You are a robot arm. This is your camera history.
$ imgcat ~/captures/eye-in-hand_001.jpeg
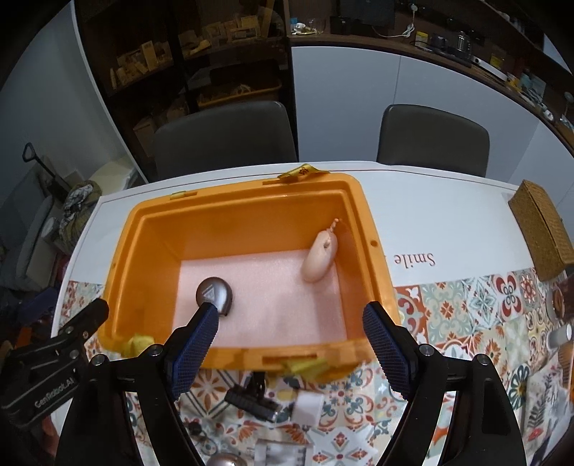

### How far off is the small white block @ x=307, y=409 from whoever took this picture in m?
0.218 metres

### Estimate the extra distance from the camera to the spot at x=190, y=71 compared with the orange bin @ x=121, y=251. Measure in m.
0.964 metres

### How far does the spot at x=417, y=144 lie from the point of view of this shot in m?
0.432 metres

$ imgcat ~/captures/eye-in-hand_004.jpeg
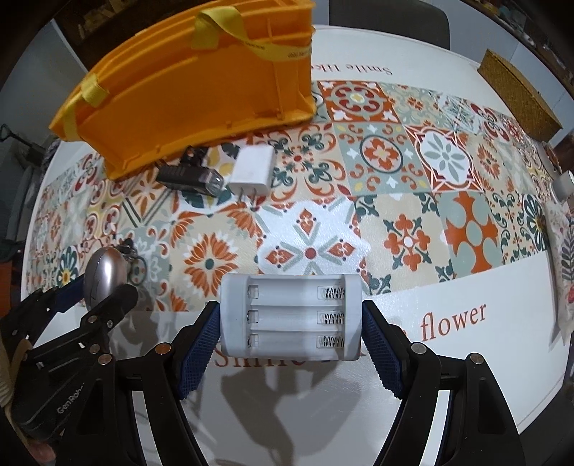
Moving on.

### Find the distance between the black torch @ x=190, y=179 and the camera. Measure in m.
0.188 metres

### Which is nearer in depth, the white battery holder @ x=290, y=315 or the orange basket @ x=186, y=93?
The white battery holder

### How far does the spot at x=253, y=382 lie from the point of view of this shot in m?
0.165 metres

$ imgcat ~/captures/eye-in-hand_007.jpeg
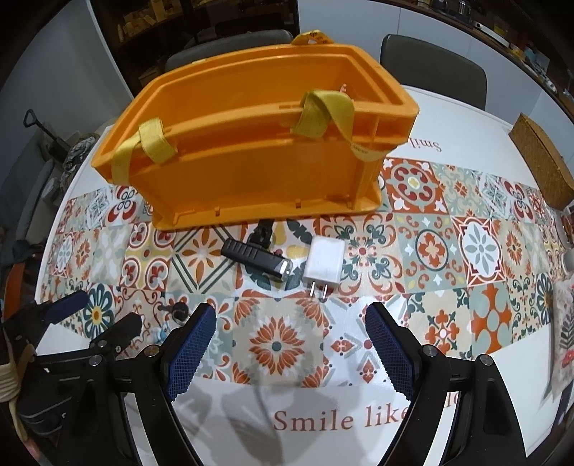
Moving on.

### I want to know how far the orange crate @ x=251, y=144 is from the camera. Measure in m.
0.152 metres

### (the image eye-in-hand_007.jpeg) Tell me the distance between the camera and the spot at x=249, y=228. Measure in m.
0.259 metres

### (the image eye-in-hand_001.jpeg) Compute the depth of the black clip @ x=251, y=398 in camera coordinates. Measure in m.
0.224 metres

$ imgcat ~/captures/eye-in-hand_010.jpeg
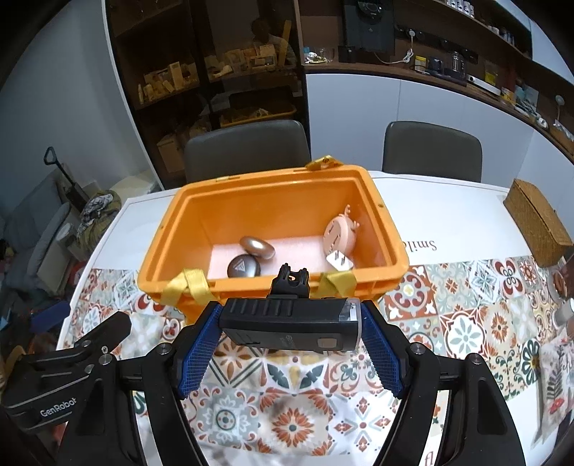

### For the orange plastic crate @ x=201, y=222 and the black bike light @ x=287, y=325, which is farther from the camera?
The orange plastic crate

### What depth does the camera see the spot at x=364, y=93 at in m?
0.692 metres

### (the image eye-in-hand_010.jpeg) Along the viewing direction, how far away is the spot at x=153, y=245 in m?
0.244 metres

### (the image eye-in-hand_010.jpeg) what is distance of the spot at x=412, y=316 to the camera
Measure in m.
0.297 metres

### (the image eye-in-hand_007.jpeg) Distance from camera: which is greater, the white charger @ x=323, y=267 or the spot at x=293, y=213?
The spot at x=293, y=213

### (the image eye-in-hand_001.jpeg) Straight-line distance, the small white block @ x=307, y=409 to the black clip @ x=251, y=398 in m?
0.070 metres

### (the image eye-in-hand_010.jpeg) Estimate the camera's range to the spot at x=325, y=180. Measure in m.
0.313 metres

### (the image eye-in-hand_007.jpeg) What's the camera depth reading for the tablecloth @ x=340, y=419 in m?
0.168 metres

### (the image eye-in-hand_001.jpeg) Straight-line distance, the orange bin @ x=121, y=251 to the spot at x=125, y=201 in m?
0.398 metres

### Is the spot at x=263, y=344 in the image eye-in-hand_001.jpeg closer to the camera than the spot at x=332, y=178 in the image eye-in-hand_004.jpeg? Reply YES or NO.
NO

